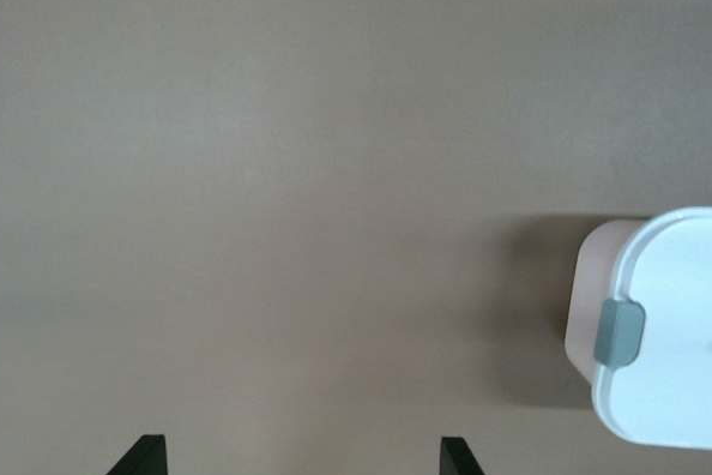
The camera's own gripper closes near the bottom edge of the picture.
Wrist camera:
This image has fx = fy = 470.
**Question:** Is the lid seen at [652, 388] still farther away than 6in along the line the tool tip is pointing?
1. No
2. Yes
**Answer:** 2.

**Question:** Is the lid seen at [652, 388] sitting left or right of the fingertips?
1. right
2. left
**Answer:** 1.

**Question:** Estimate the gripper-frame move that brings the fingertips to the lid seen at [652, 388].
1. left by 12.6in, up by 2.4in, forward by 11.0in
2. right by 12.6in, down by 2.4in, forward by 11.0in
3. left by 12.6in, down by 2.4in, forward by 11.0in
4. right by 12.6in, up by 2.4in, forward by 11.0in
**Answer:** 2.

